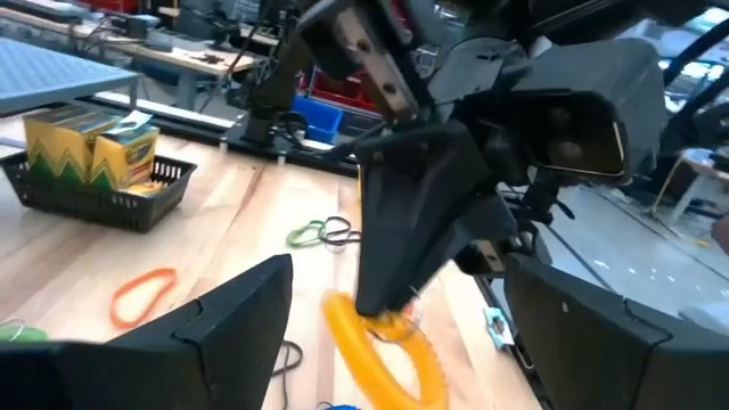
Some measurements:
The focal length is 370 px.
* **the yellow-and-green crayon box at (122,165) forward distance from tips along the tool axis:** 27.3 cm
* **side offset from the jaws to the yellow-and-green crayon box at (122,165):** left 26.5 cm
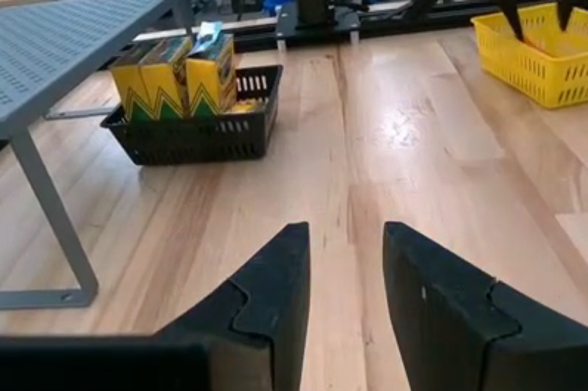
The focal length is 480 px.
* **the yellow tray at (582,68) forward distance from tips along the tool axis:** 33.7 cm
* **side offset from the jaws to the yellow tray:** right 23.9 cm
